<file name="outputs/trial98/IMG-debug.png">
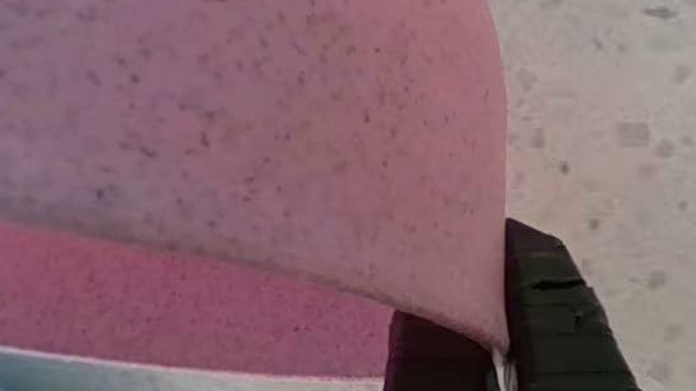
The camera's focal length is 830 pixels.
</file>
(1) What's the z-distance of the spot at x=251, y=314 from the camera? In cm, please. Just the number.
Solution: 16.9
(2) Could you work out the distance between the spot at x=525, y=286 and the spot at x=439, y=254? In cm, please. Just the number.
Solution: 2.7
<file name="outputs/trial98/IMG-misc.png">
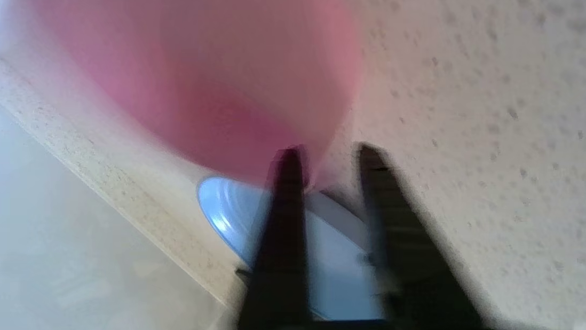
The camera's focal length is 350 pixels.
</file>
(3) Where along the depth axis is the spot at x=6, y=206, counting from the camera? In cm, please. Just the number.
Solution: 47.6
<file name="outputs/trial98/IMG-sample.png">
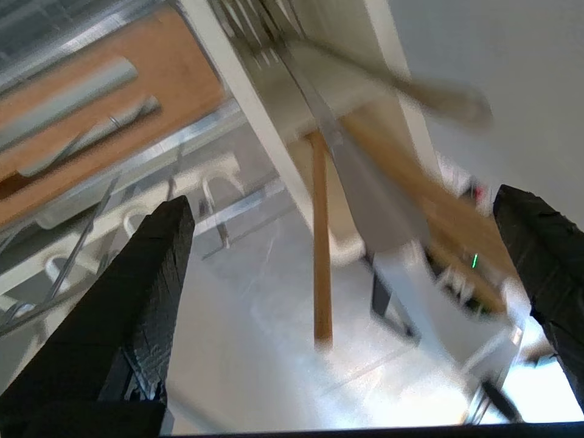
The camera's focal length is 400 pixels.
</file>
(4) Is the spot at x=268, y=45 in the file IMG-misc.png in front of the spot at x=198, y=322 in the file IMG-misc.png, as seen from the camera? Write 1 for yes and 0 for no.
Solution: 1
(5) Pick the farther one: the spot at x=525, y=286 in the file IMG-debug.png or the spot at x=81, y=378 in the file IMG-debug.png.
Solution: spot at x=81, y=378 in the file IMG-debug.png
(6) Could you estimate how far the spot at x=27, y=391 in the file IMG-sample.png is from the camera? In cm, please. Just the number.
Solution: 6.5
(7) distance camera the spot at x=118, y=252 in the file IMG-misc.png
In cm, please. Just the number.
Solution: 53.0
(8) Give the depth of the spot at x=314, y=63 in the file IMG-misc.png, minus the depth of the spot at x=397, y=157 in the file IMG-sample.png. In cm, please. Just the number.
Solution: -6.1
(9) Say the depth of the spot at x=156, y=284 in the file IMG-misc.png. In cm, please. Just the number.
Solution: 55.2
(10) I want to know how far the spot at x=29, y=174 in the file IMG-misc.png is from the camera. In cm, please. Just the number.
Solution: 48.5
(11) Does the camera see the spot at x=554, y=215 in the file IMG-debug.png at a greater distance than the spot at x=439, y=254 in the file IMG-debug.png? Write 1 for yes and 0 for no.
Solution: 1
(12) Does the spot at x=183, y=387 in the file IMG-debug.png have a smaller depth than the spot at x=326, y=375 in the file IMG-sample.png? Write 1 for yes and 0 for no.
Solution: 1
